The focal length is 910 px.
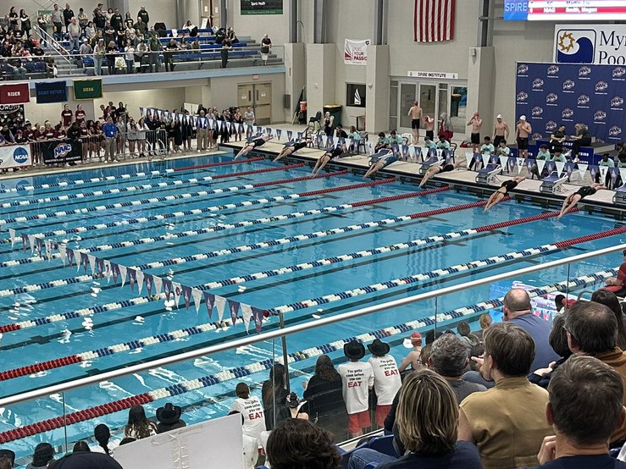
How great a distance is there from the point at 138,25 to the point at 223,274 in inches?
704

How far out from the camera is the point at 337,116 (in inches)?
1165

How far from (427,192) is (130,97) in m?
14.2

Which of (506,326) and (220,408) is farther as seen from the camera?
(220,408)

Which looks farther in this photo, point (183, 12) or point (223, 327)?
point (183, 12)

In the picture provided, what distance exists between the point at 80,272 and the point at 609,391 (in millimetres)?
11978

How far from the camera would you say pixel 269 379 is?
5.46 m

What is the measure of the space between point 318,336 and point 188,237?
1042cm

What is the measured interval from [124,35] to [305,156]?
7.92m

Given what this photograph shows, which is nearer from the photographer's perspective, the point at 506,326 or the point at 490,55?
the point at 506,326

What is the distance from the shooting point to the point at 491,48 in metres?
24.8

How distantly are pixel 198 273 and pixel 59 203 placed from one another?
6.21 metres

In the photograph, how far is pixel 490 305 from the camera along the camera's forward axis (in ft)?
21.6

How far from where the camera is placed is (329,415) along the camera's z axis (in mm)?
5673

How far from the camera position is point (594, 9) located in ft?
72.2

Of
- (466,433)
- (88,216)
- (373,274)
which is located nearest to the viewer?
(466,433)

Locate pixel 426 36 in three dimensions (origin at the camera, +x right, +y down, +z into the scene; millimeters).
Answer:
(3152, -5532, 26061)

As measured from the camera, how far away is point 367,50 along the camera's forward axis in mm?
27827

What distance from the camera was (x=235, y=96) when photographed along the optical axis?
2965 cm

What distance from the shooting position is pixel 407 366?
19.9ft

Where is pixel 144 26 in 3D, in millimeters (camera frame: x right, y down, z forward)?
(-5434, -6705, 29222)

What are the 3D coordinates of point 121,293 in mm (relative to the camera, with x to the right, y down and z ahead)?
(-2668, 820, 12518)

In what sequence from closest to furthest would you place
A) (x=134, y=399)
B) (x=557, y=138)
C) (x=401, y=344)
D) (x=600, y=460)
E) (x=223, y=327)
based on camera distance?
(x=600, y=460), (x=134, y=399), (x=401, y=344), (x=223, y=327), (x=557, y=138)
